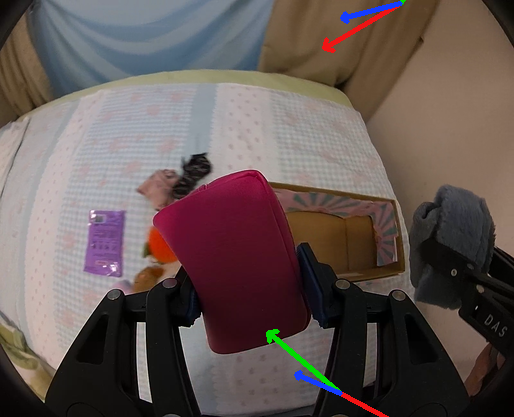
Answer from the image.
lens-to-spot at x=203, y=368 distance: 265 millimeters.
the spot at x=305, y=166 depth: 494 millimeters.
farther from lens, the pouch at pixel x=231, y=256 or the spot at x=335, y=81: The spot at x=335, y=81.
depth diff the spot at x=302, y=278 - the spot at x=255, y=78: -562 millimeters.
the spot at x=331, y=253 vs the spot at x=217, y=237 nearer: The spot at x=217, y=237.
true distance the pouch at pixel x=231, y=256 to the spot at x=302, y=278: 38 millimeters.
